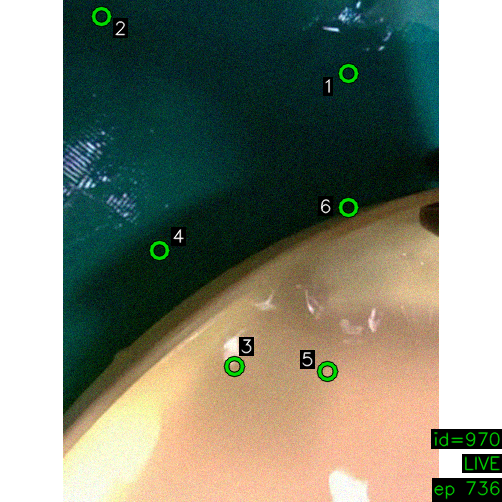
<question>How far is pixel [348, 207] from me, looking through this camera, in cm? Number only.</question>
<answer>9.4</answer>
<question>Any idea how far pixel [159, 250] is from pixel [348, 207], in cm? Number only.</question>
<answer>3.4</answer>
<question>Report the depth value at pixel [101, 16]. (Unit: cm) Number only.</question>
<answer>7.0</answer>
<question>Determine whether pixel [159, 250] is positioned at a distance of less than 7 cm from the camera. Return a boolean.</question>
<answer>False</answer>
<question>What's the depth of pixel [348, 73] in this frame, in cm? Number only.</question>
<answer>8.7</answer>
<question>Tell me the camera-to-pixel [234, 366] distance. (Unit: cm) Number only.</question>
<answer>9.3</answer>
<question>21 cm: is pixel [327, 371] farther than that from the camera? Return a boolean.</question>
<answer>False</answer>
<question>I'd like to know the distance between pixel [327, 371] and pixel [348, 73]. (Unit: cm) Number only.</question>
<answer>5.3</answer>
